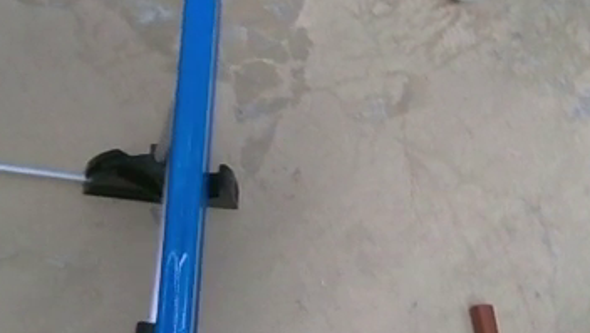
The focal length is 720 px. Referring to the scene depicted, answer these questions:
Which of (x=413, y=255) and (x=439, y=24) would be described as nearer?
(x=413, y=255)

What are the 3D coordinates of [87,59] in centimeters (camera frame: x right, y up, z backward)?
(-10.2, 5.2, -35.3)

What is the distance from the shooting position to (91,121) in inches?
13.56

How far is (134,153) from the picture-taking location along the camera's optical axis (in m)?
0.349

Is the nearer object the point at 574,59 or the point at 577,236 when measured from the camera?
the point at 577,236

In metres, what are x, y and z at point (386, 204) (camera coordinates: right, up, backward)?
(0.049, -0.022, -0.399)

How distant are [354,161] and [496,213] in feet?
0.312

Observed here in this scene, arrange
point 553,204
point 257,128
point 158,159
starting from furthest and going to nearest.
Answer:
point 553,204, point 257,128, point 158,159

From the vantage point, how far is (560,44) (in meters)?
0.488

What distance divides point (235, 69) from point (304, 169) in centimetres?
6.4

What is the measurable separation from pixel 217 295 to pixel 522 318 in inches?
7.19

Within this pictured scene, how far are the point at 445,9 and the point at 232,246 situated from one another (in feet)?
0.680

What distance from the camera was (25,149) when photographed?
0.328 metres

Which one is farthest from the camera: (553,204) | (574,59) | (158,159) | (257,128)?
(574,59)

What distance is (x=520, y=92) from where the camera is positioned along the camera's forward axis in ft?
1.514

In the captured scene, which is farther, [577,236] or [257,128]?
[577,236]

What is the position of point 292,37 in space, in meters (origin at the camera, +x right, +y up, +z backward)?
(-0.002, 0.070, -0.405)

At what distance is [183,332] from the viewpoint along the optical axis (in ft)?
0.367

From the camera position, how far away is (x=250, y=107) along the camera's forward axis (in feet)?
1.252

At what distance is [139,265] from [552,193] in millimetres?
258

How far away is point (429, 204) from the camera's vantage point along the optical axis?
0.410 metres

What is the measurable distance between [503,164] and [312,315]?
15.8 centimetres

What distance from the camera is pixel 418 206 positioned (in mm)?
407
